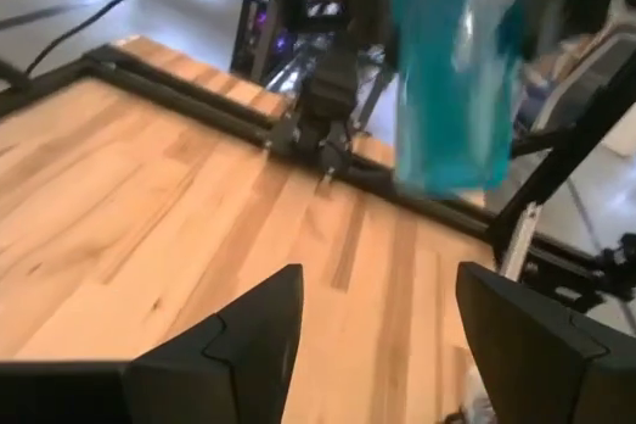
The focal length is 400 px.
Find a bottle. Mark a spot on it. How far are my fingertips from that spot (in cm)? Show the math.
Where the fingertips would meet: pixel (385, 277), depth: about 11.0 cm
Bottle: pixel (455, 88), depth: about 10.6 cm
Ahead = object depth - fingertip depth = 10.6 - 11.0 = -0.4 cm
Right of the fingertips: about 1.9 cm
Down from the fingertips: about -5.1 cm
Total distance = sqrt(ahead^2 + right^2 + down^2) = sqrt((-0.4)^2 + 1.9^2 + (-5.1)^2) = 5.5 cm
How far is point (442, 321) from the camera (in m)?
0.523
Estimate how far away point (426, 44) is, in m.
0.103
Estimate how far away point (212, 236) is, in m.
0.486
